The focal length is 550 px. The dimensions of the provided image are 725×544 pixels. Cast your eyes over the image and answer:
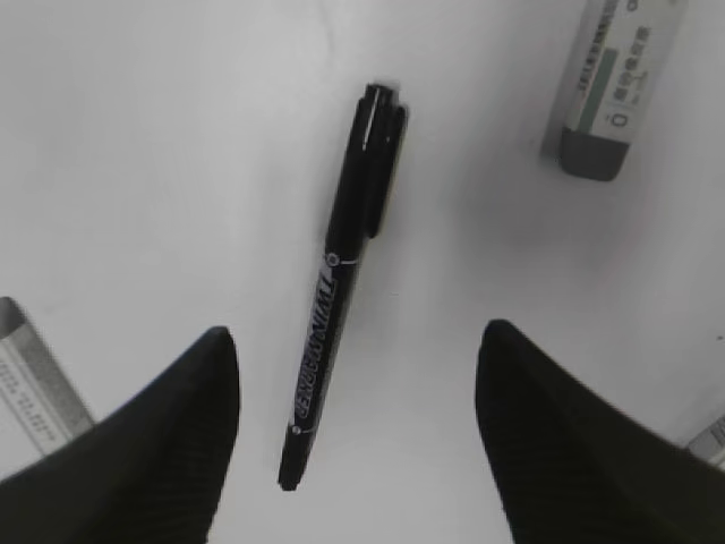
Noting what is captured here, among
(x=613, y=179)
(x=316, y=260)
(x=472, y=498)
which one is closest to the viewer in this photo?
(x=613, y=179)

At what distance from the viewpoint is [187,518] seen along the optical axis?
0.294 feet

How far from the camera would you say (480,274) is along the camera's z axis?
6.56 inches

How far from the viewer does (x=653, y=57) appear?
13.4 centimetres

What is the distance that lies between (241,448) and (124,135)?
111 millimetres

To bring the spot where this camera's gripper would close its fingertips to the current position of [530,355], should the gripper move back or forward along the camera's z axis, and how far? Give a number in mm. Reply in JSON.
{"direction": "back", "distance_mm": 20}

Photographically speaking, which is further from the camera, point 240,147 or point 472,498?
point 472,498

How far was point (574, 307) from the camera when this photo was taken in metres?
0.17

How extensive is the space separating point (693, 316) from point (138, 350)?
0.17m

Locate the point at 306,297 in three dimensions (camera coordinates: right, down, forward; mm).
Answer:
(-18, 14, 173)

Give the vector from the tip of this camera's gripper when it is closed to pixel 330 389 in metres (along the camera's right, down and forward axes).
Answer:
(-0.010, 0.020, 0.064)

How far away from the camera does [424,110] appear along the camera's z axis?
0.15 m

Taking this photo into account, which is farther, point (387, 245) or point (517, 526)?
point (387, 245)

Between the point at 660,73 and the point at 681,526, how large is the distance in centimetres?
12.4

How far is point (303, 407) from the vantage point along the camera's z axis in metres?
0.18

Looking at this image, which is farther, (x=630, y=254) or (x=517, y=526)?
(x=630, y=254)

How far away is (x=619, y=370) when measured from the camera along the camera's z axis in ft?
0.57

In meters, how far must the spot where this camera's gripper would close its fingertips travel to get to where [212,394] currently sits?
0.03

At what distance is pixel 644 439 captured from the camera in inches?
3.01

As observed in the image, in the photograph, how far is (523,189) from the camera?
157 millimetres

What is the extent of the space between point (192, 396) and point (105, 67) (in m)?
0.11

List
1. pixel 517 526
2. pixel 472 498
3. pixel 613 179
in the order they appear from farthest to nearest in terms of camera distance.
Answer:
pixel 472 498 → pixel 613 179 → pixel 517 526

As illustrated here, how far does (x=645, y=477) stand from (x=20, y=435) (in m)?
0.21

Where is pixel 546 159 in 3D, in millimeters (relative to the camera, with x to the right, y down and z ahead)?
(50, -25, 154)

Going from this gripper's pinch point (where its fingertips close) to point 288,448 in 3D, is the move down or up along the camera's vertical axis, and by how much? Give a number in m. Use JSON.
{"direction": "down", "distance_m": 0.041}

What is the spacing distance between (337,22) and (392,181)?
4.4cm

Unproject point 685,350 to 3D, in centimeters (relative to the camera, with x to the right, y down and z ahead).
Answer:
(9.8, 3.0, 17.1)
